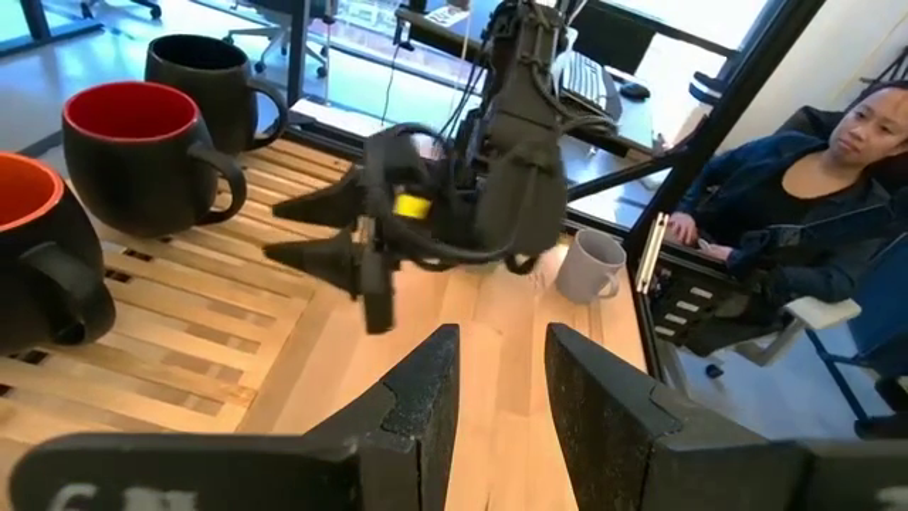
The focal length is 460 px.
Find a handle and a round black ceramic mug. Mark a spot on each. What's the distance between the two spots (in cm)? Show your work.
Handle: at (77, 283), depth ≈ 26.1 cm
Round black ceramic mug: at (58, 311), depth ≈ 27.4 cm
Offset in the image plane ≈ 2.9 cm
Depth offset = 27.4 - 26.1 = 1.3 cm
Distance = √(offset in the image plane² + depth offset²) = √(2.9² + 1.3²) = 3.2 cm
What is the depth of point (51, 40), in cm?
244.8
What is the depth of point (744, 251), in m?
0.950
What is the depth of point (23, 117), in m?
1.940
